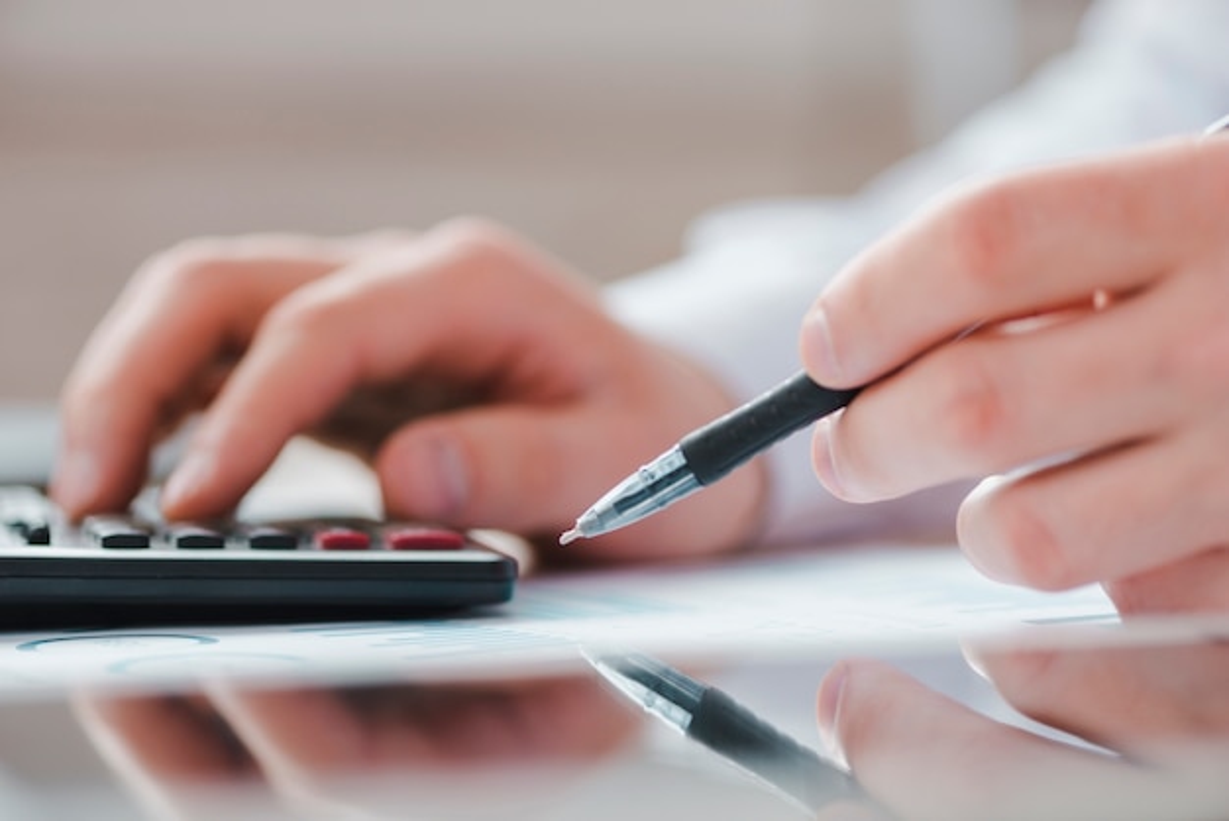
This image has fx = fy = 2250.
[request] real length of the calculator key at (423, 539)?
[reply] About 1.4 centimetres, I think.
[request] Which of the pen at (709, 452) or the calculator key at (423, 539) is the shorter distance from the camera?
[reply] That's the pen.
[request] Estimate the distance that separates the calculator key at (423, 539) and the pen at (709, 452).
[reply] It's about 7.5 centimetres.
